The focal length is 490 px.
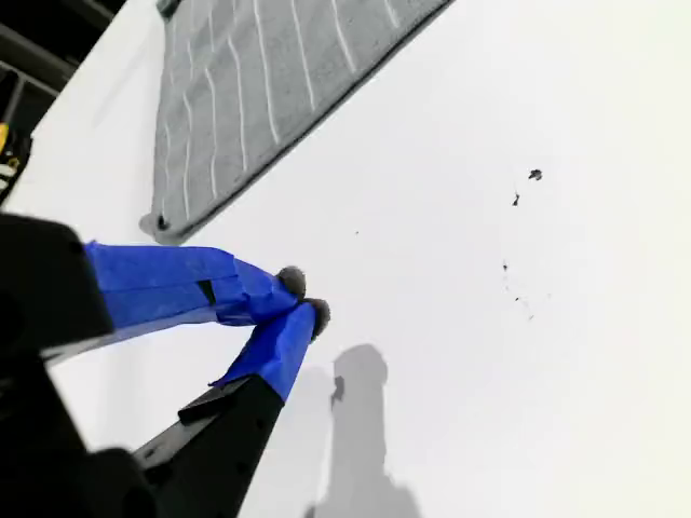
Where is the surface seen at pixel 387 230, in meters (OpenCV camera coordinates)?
(0.014, -0.010, 0.174)

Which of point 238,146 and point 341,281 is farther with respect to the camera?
point 238,146

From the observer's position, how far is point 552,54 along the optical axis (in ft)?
0.50

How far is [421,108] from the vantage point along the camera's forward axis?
0.18 meters

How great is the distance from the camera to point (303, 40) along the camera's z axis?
257mm

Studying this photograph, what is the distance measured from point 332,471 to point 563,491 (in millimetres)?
71

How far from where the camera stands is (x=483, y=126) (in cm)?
16.0

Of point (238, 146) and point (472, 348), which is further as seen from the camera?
point (238, 146)

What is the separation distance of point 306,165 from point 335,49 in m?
0.06

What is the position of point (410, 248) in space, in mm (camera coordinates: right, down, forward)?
(21, -3, 163)

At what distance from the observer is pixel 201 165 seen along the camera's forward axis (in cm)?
28.6

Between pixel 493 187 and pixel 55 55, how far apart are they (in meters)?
1.79

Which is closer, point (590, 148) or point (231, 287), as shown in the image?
point (231, 287)

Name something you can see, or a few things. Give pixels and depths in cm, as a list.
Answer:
- towel (247, 77): 28.6 cm

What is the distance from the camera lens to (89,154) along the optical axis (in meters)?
0.46

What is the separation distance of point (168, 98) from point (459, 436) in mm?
323

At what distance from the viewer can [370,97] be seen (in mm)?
206

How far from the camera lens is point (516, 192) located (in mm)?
144
